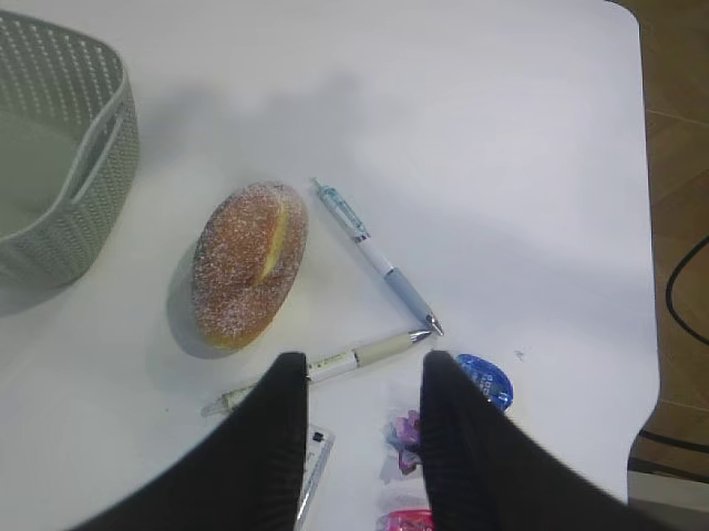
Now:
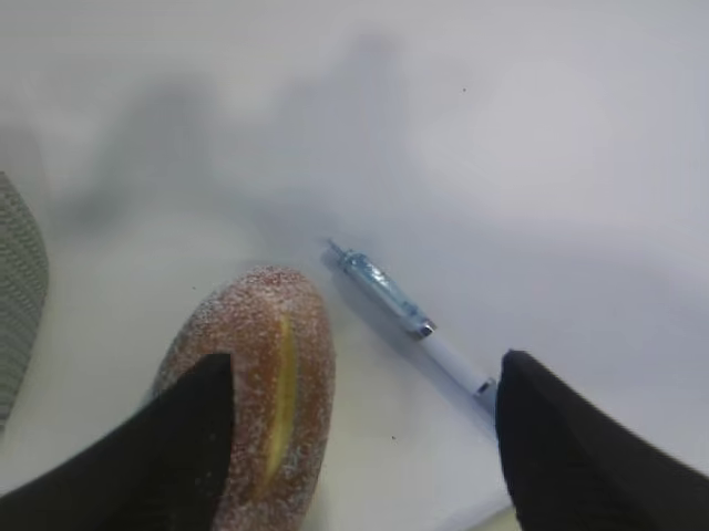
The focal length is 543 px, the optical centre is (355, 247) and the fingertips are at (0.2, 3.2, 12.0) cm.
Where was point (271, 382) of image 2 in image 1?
[271, 230]
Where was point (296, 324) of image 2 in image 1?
[289, 206]
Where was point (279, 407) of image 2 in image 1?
[274, 243]
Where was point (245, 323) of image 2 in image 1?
[262, 199]
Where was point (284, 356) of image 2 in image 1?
[280, 219]
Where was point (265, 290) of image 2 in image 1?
[273, 189]
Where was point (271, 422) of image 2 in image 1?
[269, 250]
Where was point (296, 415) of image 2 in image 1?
[283, 247]
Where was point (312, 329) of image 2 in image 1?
[298, 210]
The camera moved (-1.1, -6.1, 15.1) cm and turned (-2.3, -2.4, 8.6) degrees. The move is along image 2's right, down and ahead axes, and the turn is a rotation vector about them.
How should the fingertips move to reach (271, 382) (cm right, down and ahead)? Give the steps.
Match in image 1: (271, 230)
Lens distortion: small
Corrected for the turn = (271, 230) rotated by (2.3, 2.4, -8.6) degrees = (291, 219)
Shift in y = 219 - 382 = -163 px
Pixels from centre = 219 - 247 = -28 px
Depth = (focal length * move down - pixels from centre * move ahead) / shift = (543 * (-6.1) - (-28) * 15.1) / (-163) = (-3312.3 - (-422.8)) / (-163) = -2889.5 / (-163) = 17.7 cm
Right of the camera = (x - centre x) * depth / focal length = (271 - 355) * 17.7 / 543 = -2.7 cm
Down from the camera = (y - centre y) * depth / focal length = (382 - 247) * 17.7 / 543 = 4.4 cm
From the fingertips = (right, down, depth) - fingertips = (-2.7, 4.4, 17.7) - (0.2, 3.2, 12.0) = (-2.9, 1.2, 5.7) cm
Between the fingers? no
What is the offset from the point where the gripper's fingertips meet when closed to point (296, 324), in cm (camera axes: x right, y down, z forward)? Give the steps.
Match in image 1: (289, 206)
Lens distortion: small
Corrected for the turn = (289, 206) rotated by (2.3, 2.4, -8.6) degrees = (305, 193)
Shift in y = 193 - 324 = -131 px
Pixels from centre = 193 - 247 = -54 px
Depth = (focal length * move down - pixels from centre * move ahead) / shift = (543 * (-6.1) - (-54) * 15.1) / (-131) = (-3312.3 - (-815.4)) / (-131) = -2496.9 / (-131) = 19.1 cm
Right of the camera = (x - centre x) * depth / focal length = (296 - 355) * 19.1 / 543 = -2.1 cm
Down from the camera = (y - centre y) * depth / focal length = (324 - 247) * 19.1 / 543 = 2.7 cm
From the fingertips = (right, down, depth) - fingertips = (-2.1, 2.7, 19.1) - (0.2, 3.2, 12.0) = (-2.3, -0.5, 7.1) cm
Between the fingers? no
